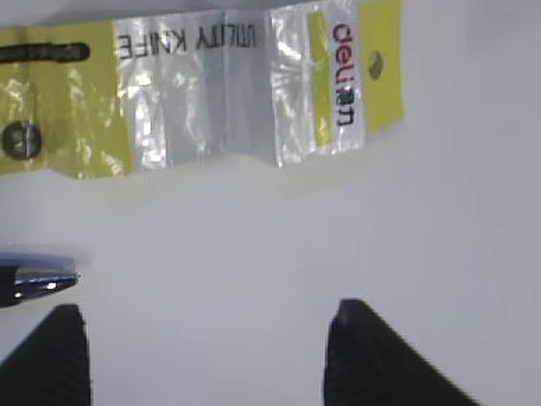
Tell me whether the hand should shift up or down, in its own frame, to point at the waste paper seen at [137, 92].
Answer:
up
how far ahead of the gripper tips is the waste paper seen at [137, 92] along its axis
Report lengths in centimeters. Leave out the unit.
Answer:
6.5
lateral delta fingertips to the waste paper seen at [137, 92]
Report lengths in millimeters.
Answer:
left 15
